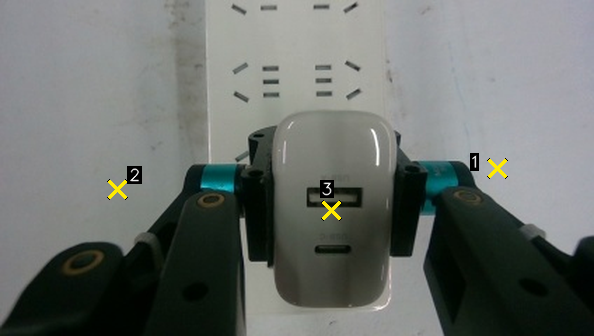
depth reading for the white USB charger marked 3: 88 mm
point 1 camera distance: 176 mm
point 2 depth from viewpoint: 172 mm
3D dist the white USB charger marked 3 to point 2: 140 mm
